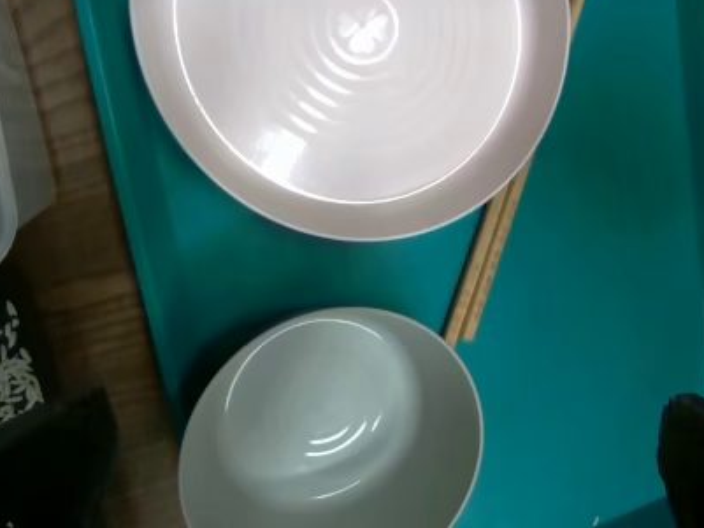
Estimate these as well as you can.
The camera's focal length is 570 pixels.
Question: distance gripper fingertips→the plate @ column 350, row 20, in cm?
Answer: 19.7

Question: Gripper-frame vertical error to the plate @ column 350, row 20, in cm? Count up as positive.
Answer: 3.8

